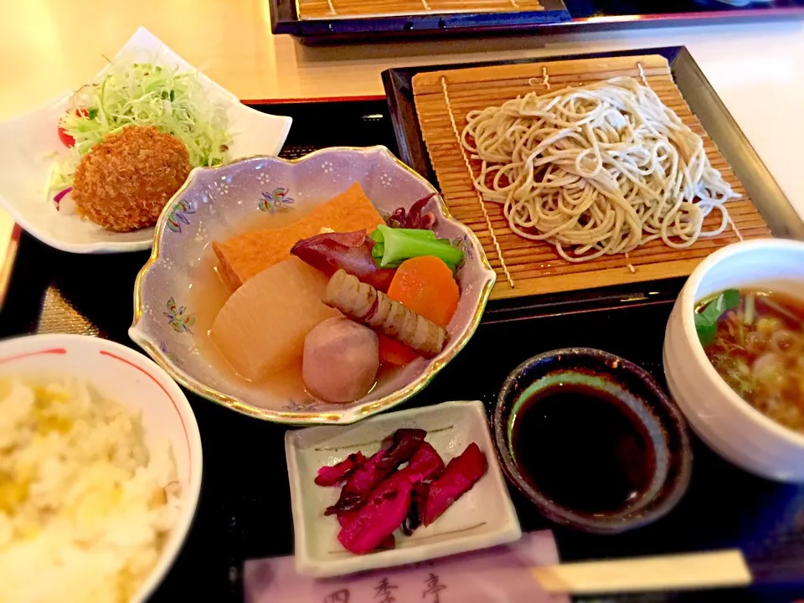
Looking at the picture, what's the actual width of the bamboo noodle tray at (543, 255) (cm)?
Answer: 20.6
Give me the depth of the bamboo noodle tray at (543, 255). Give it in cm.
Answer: 40.2
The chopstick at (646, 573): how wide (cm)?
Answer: 1.2
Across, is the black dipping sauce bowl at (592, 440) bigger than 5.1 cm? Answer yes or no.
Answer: Yes
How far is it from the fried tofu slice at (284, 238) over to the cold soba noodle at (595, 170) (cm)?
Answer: 16.9
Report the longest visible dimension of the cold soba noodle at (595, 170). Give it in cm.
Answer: 14.9
